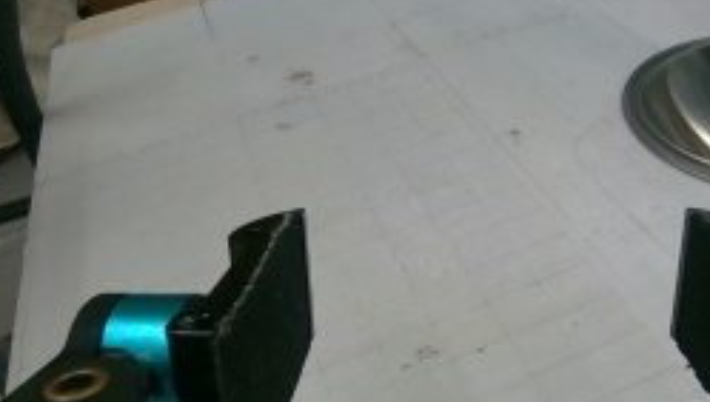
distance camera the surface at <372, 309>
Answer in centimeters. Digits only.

25.7

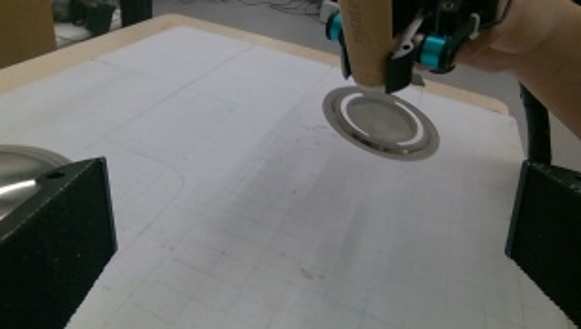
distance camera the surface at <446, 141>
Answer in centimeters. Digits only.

46.3

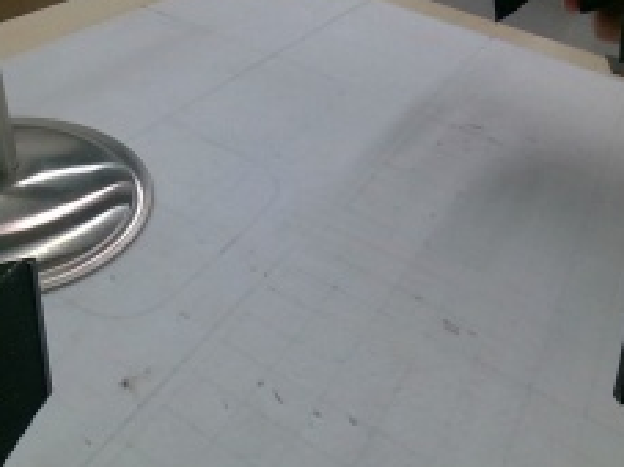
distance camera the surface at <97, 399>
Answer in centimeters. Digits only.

22.1

